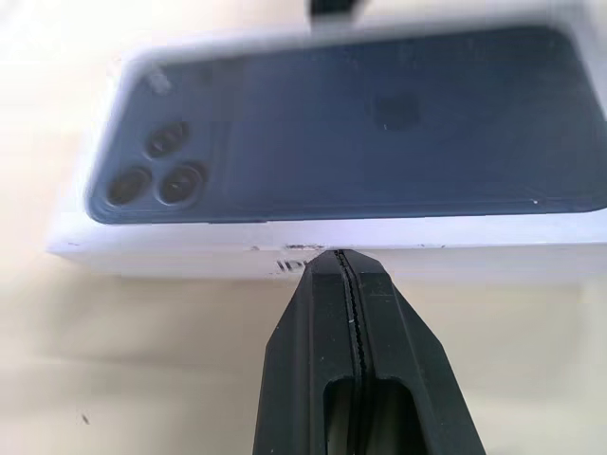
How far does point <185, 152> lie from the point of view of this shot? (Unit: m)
0.118 meters
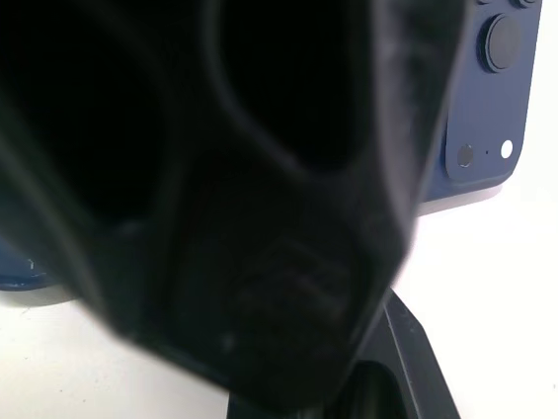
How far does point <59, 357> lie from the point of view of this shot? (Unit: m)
0.104 meters
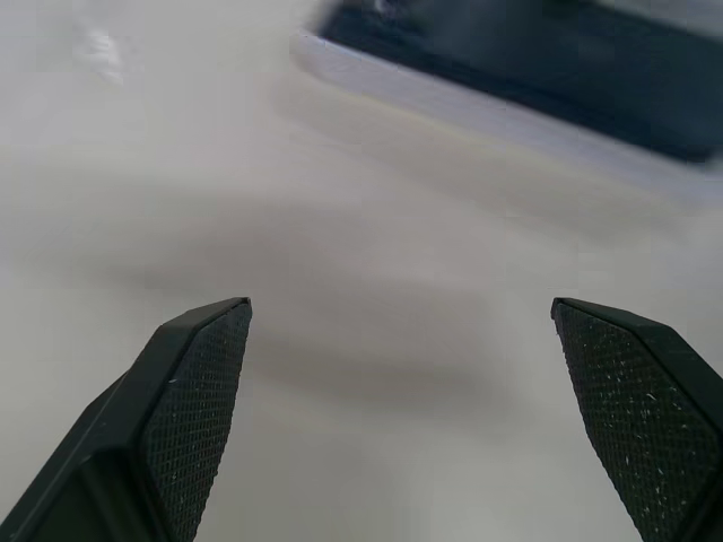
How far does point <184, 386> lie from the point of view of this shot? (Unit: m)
0.068 meters
